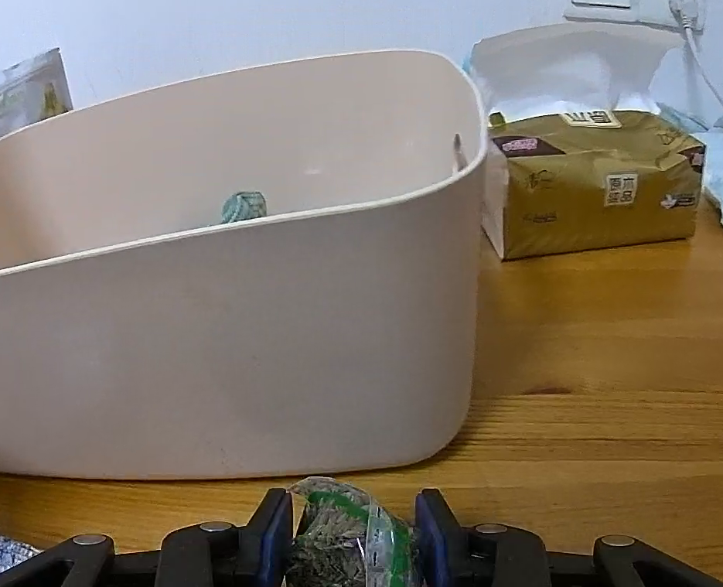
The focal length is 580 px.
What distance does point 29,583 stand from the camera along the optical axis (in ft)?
0.226

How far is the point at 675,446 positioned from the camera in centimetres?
20.7

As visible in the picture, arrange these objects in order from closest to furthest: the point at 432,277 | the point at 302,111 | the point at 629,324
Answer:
the point at 432,277 < the point at 629,324 < the point at 302,111

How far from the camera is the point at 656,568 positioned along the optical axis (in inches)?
2.94

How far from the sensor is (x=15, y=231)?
340mm

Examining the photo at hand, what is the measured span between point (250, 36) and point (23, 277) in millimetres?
553

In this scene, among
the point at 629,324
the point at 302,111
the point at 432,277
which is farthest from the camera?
the point at 302,111

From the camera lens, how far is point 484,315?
292 mm

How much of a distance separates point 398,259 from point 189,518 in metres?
0.139

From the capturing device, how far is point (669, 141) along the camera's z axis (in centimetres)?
30.5

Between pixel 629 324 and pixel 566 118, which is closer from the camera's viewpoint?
pixel 629 324

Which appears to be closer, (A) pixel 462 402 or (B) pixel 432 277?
(B) pixel 432 277

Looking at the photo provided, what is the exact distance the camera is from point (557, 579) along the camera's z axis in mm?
82

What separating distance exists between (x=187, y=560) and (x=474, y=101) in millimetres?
181

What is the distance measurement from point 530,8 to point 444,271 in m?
0.542

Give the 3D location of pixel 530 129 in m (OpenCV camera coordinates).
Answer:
(0.095, -0.095, 0.312)

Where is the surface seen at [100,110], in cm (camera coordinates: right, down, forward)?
(-15.9, -11.8, 32.1)

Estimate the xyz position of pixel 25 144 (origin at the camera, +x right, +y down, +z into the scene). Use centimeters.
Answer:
(-21.8, -10.5, 32.6)

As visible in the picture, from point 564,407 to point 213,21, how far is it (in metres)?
0.578

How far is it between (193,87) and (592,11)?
471 mm

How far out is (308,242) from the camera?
14.0 centimetres

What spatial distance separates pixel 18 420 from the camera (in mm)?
193

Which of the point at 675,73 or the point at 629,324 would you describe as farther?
the point at 675,73
